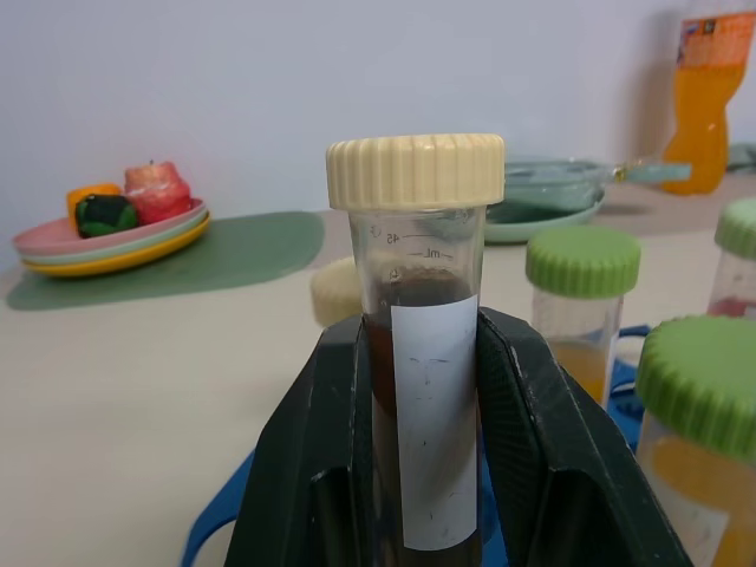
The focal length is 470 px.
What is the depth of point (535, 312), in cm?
15.9
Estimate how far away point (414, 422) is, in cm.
8.6
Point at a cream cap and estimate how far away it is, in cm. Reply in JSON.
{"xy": [434, 170], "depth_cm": 7.5}
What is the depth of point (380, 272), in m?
0.084
